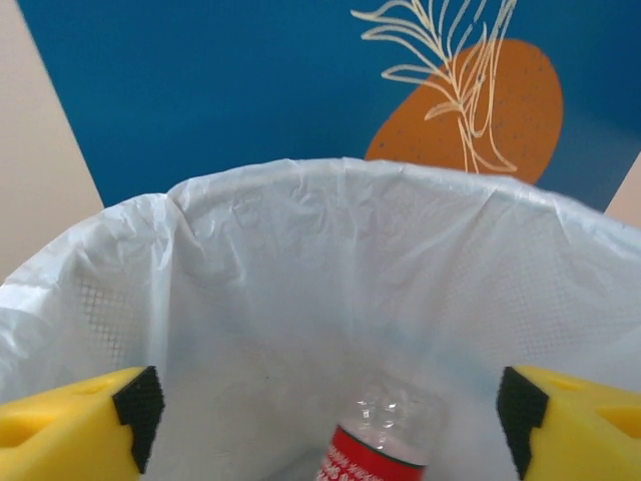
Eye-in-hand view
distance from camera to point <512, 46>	22.5 cm
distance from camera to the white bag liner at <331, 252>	20.3 cm
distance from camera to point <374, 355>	24.6 cm
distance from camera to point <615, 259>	15.0 cm
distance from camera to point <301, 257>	20.0 cm
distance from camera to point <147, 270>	15.3 cm
